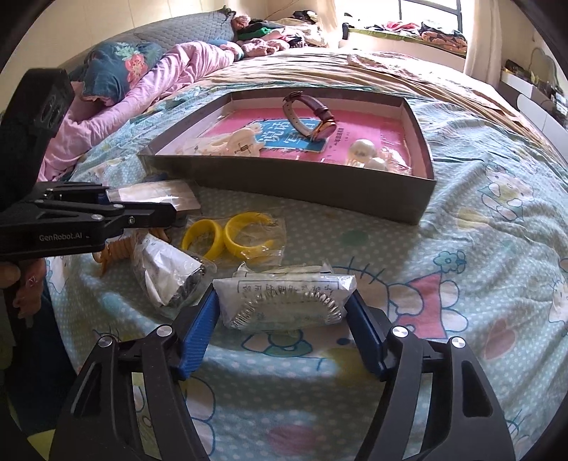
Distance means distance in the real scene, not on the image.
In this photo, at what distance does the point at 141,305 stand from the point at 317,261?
0.13 meters

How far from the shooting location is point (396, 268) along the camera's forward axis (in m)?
0.12

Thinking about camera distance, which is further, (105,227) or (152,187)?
(152,187)

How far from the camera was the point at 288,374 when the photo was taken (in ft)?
0.27

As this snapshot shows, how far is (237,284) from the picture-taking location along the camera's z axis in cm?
10.3

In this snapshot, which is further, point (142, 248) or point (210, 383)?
point (142, 248)

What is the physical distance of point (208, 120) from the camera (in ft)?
1.01

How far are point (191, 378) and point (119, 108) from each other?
784 millimetres

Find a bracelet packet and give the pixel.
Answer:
(287, 301)

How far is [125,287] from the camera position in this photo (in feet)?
0.45

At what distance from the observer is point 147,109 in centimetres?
63.7

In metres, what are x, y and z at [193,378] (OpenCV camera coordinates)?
(-0.047, 0.078, 0.090)

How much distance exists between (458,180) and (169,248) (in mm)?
252

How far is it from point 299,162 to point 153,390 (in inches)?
5.69

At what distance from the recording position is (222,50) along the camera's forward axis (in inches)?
35.47

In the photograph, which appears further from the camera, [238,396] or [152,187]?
[152,187]

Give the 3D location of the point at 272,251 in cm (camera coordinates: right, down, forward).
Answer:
(-0.6, 1.2, 14.2)

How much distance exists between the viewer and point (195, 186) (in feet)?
0.67
